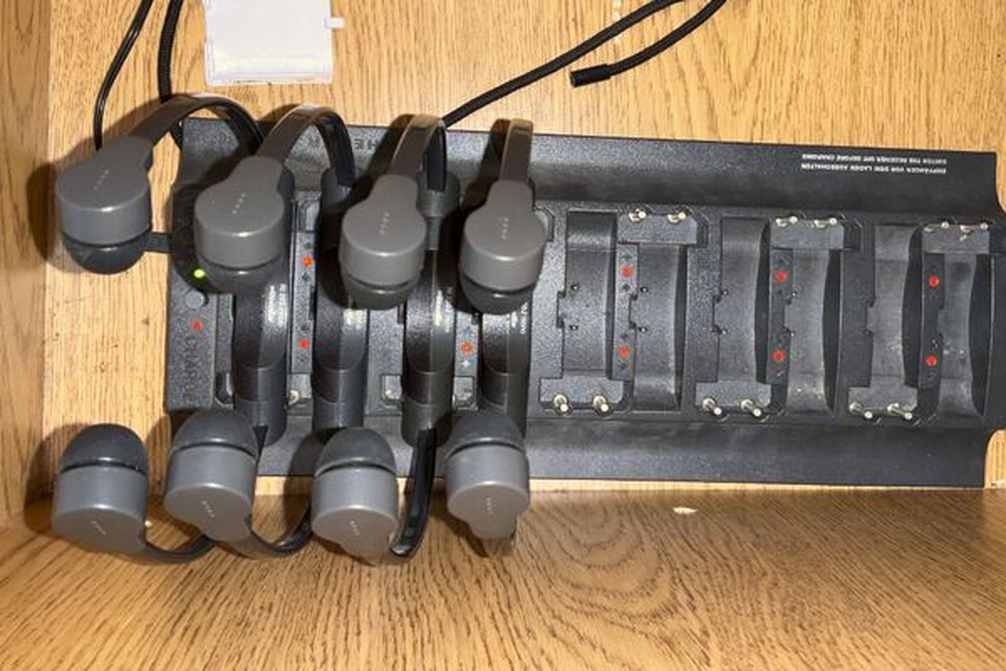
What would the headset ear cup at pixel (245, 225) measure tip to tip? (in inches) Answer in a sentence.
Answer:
It's 2.2 inches long.
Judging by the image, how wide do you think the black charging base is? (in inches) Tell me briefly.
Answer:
Around 7.1 inches across.
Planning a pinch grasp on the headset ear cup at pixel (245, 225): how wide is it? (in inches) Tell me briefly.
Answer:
Just about 1.5 inches.
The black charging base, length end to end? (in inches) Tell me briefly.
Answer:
17.9 inches.
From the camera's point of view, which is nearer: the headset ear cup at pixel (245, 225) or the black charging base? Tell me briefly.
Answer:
the headset ear cup
